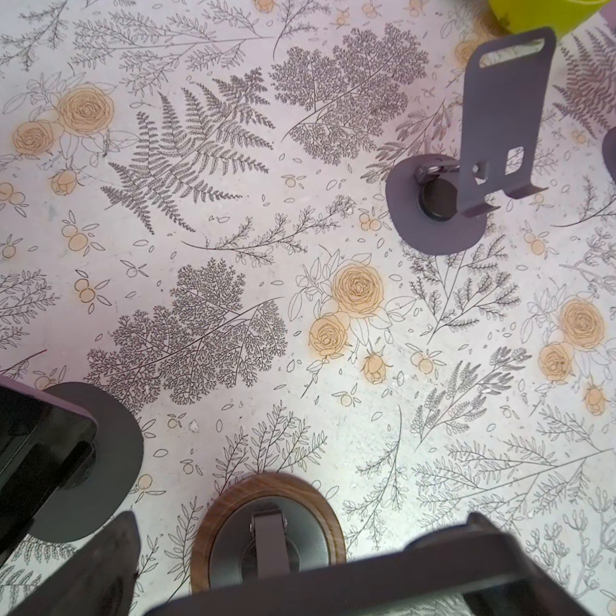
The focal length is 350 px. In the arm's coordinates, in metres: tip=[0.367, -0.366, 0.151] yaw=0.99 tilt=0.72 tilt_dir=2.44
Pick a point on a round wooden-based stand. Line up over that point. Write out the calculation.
Round wooden-based stand: pixel (290, 492)
Going straight down, the gripper lands at: (299, 533)
Offset right in the image ~ 0.009 m, ignoring height (the point only appears left of the landing spot because of the viewpoint)
Offset up in the image ~ -0.011 m, ignoring height (the point only appears above the landing spot because of the viewpoint)
Image right, in the arm's axes = (cos(yaw), sin(yaw)) = (cos(0.99), sin(0.99)) = (0.549, 0.836)
Image up, in the arm's axes = (-sin(yaw), cos(yaw)) = (-0.836, 0.549)
Move = offset right * image right + offset up * image up = 0.009 * (0.549, 0.836) + (-0.011) * (-0.836, 0.549) = (0.014, 0.001) m
New position = tip + move = (0.367, -0.366) + (0.014, 0.001) = (0.381, -0.365) m
Length of the move = sqrt(0.014**2 + 0.001**2) = 0.014 m
Lined up to begin with (within 0.02 m)? 0.014 < 0.02, so yes
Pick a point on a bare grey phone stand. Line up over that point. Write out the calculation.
Bare grey phone stand: pixel (440, 188)
Going straight down, the gripper lands at: (299, 533)
Offset right in the image ~ 0.127 m
Offset up in the image ~ 0.197 m
Image right, in the arm's axes = (cos(yaw), sin(yaw)) = (cos(0.99), sin(0.99)) = (0.549, 0.836)
Image up, in the arm's axes = (-sin(yaw), cos(yaw)) = (-0.836, 0.549)
Move = offset right * image right + offset up * image up = 0.127 * (0.549, 0.836) + 0.197 * (-0.836, 0.549) = (-0.095, 0.214) m
New position = tip + move = (0.367, -0.366) + (-0.095, 0.214) = (0.272, -0.152) m
Length of the move = sqrt((-0.095)**2 + 0.214**2) = 0.234 m
Lined up to begin with (within 0.02 m)? 0.234 >= 0.02, so no
